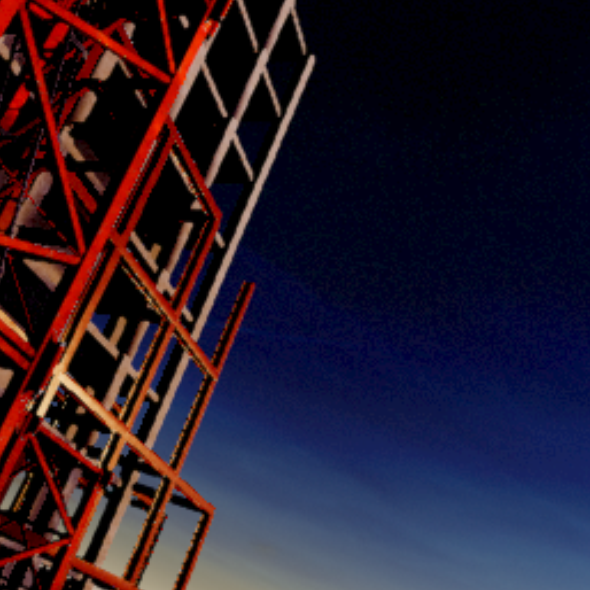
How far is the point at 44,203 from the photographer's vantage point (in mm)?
27154

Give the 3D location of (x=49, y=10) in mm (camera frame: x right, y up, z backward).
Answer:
(-2280, 2568, -6698)

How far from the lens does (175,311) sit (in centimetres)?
2331

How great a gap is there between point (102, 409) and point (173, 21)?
53.6ft

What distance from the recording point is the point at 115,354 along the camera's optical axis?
27.5m

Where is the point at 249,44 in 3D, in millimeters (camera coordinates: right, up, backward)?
(-2456, 11063, -34687)

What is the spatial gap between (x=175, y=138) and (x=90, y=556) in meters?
16.6

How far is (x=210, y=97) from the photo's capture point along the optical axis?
105ft

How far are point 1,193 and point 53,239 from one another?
501 inches

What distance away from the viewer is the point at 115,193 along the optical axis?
25.8 ft

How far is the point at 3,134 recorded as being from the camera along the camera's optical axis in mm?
7388

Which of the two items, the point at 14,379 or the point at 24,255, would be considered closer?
the point at 14,379

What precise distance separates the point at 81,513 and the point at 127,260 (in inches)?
395

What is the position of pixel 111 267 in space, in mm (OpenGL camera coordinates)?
(-5099, 725, -19600)

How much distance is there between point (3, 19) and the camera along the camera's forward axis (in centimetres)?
610

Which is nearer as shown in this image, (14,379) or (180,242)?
(14,379)

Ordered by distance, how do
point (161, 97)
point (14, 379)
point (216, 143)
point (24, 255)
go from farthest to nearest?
point (216, 143) → point (161, 97) → point (24, 255) → point (14, 379)

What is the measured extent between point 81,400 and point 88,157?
14.2m

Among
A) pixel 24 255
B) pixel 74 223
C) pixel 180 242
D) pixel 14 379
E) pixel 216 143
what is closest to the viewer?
pixel 14 379

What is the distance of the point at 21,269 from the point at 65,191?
17016 mm

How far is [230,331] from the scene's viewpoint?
89.5 ft

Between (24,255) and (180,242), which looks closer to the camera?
(24,255)

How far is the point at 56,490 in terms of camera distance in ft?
35.2
